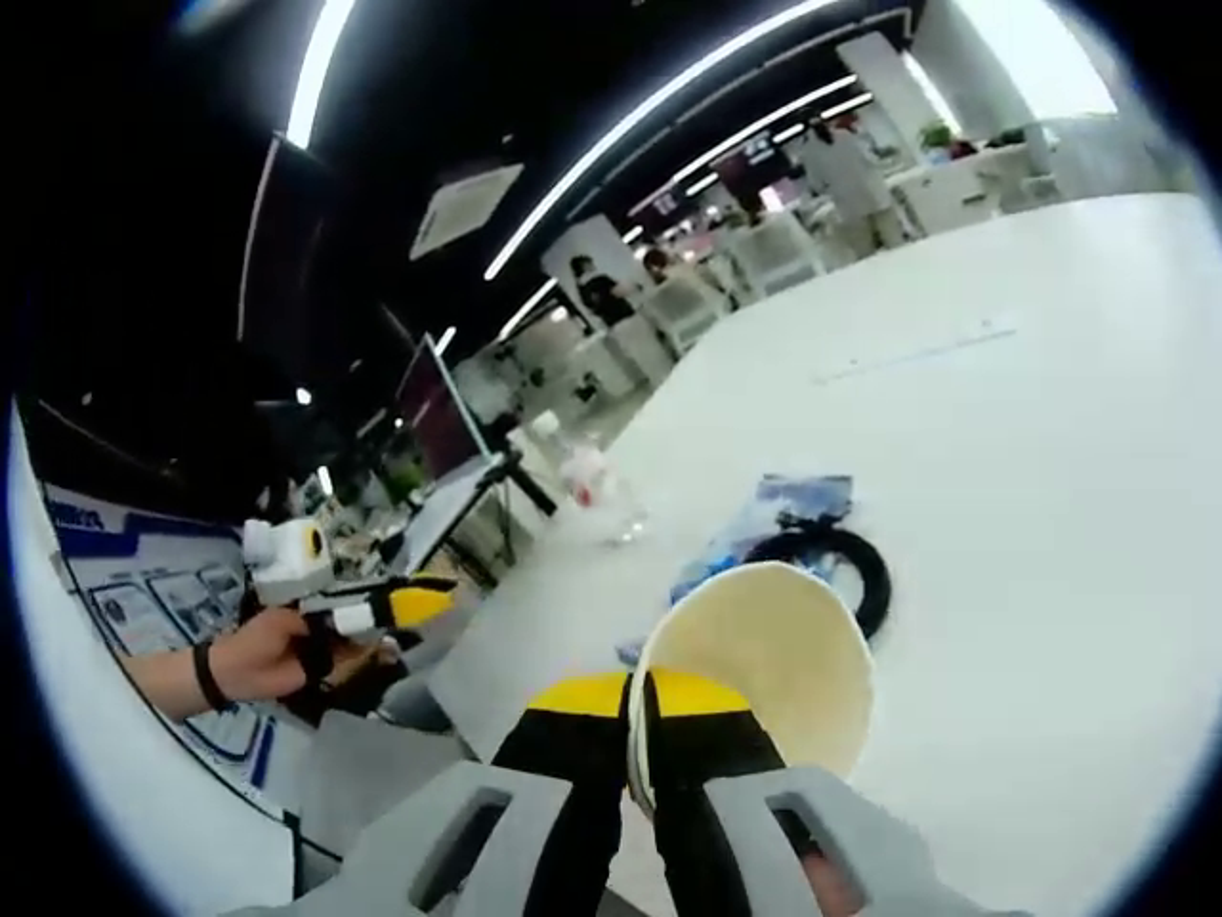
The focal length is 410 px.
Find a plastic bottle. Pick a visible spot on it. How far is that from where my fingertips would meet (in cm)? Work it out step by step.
Where the fingertips would meet: pixel (663, 644), depth: about 12.8 cm
Plastic bottle: pixel (617, 516), depth: about 47.7 cm
Ahead = object depth - fingertip depth = 47.7 - 12.8 = 34.9 cm
Right of the fingertips: about -2.6 cm
Down from the fingertips: about -1.0 cm
Straight-line distance = sqrt(ahead^2 + right^2 + down^2) = sqrt(34.9^2 + (-2.6)^2 + (-1.0)^2) = 35.0 cm
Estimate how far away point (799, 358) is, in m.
0.589
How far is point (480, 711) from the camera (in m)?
0.392
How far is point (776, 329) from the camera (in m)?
0.762
